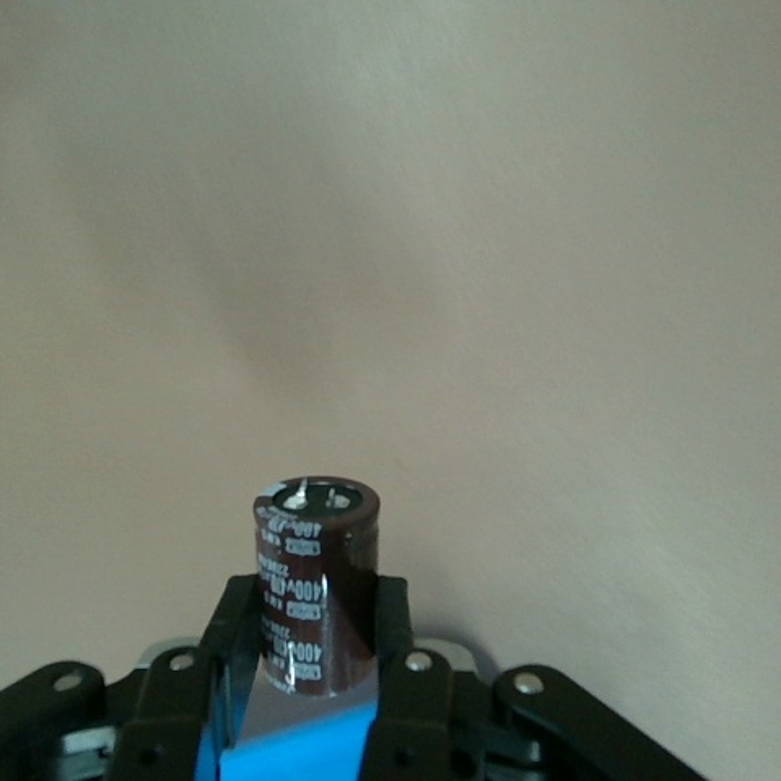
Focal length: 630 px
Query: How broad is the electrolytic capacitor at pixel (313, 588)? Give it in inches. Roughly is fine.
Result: 1 inch
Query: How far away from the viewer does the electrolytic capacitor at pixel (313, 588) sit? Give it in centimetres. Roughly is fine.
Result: 14 centimetres
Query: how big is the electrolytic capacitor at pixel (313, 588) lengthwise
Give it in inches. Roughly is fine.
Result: 2 inches
